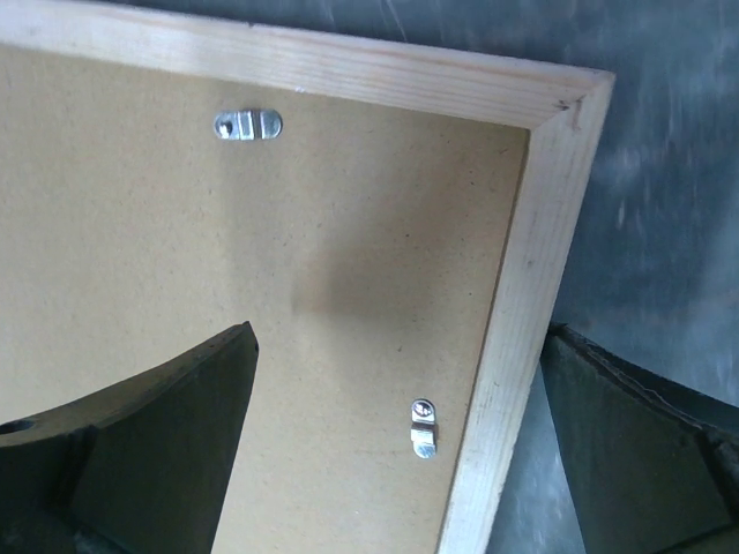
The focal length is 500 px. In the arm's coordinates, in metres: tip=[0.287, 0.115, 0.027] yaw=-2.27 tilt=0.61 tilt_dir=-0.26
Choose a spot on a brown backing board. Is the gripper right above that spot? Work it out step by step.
Brown backing board: pixel (84, 270)
Spot straight below the gripper: (406, 319)
Error right in the picture ≈ -0.121 m
Error up in the picture ≈ 0.008 m
Picture right, in the arm's axes = (cos(yaw), sin(yaw)) = (cos(-2.27), sin(-2.27)) = (-0.644, -0.765)
Picture up, in the arm's axes = (-sin(yaw), cos(yaw)) = (0.765, -0.644)
Move = error right × picture right + error up × picture up = -0.121 × (-0.644, -0.765) + 0.008 × (0.765, -0.644) = (0.084, 0.087) m
New position = tip + move = (0.287, 0.115) + (0.084, 0.087) = (0.371, 0.202) m
Length of the move = √(0.084² + 0.087²) = 0.121 m
Lined up (within 0.02 m)? 0.121 ≥ 0.02, so no
